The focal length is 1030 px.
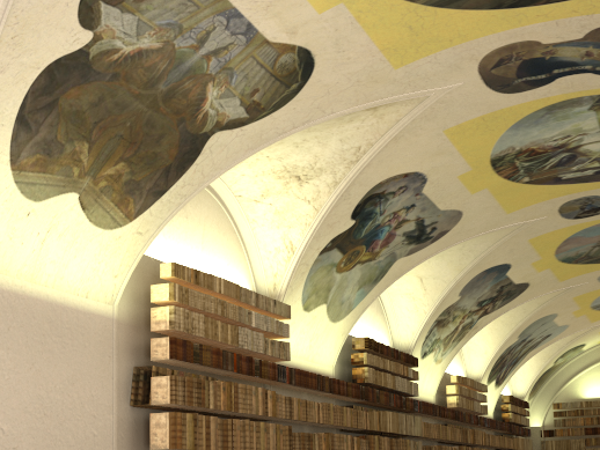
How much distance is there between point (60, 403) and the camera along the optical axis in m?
11.6

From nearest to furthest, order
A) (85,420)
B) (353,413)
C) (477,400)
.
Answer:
(85,420), (353,413), (477,400)

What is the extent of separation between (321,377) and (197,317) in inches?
182

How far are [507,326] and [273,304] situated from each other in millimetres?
15768

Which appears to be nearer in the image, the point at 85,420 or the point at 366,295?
the point at 85,420

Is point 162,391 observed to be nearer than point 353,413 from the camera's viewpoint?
Yes

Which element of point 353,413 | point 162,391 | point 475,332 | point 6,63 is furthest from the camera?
point 475,332

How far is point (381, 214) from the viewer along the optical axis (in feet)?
58.4

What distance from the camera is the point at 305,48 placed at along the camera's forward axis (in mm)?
12336

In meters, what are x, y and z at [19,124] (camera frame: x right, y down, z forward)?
(-2.75, -0.97, 10.44)

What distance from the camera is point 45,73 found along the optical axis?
10.3 m

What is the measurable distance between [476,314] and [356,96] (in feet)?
45.0

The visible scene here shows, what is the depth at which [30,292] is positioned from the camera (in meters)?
11.4

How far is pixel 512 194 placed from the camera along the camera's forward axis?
64.3ft

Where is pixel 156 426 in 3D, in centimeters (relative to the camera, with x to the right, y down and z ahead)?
(-179, 253, 1286)

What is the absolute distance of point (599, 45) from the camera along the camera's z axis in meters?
13.6

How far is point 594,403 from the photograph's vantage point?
1508 inches

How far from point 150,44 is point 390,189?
6992 mm

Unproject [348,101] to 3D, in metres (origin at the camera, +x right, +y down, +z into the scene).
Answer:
(0.65, -1.64, 13.90)

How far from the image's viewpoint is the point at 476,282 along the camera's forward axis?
2421 cm

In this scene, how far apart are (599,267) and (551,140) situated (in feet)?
35.7

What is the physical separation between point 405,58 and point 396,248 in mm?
6619
